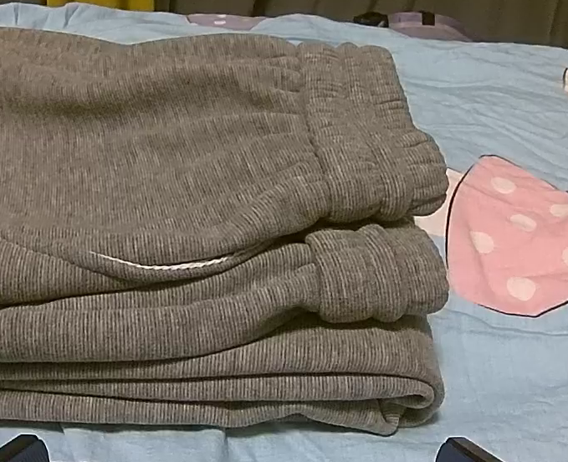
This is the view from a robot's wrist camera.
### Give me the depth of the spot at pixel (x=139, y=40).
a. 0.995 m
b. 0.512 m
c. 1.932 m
b

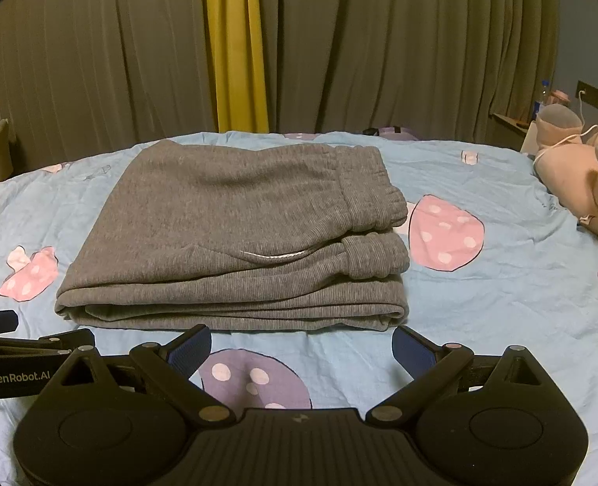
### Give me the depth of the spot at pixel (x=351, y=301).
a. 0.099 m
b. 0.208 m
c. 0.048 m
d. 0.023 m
b

